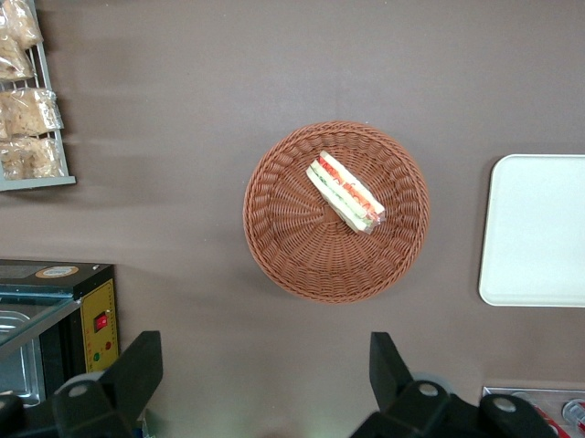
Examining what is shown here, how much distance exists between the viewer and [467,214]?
0.612 m

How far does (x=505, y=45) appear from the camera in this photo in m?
0.560

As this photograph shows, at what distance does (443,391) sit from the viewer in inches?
4.10

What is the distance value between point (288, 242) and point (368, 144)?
0.696ft

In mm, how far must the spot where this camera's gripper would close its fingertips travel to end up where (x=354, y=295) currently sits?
450

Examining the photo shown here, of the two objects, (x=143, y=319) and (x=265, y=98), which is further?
(x=143, y=319)

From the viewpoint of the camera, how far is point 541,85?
0.569 meters

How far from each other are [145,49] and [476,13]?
534mm

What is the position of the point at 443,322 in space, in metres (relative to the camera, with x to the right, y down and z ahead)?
(0.274, 0.182, 0.650)

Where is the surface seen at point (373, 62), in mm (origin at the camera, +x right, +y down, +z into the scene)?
(127, -262, 572)

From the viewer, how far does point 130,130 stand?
606mm

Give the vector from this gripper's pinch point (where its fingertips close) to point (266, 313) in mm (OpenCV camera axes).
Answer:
(-41, 115, 496)

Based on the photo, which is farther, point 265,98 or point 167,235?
point 167,235

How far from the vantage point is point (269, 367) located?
0.680 metres

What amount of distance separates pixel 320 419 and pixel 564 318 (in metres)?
0.492

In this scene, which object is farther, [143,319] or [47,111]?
[143,319]

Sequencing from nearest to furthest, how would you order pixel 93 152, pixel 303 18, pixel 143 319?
1. pixel 303 18
2. pixel 93 152
3. pixel 143 319

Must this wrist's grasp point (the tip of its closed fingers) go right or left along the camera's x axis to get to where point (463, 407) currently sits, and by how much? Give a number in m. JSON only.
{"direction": "right", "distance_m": 0.062}

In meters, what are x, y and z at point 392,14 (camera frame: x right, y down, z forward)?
(0.155, -0.333, 0.558)

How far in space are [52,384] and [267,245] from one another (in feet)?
1.313

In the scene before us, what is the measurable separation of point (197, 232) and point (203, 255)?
4.5 cm

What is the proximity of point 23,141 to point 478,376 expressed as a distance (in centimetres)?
90.2

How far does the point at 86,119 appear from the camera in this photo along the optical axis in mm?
605

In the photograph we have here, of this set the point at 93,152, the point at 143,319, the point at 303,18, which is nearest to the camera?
the point at 303,18

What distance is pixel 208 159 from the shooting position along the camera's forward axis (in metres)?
0.610

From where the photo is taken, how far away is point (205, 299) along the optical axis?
2.163 ft

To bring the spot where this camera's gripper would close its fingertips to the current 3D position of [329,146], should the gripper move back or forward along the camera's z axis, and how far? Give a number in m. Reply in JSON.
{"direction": "forward", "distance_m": 0.417}
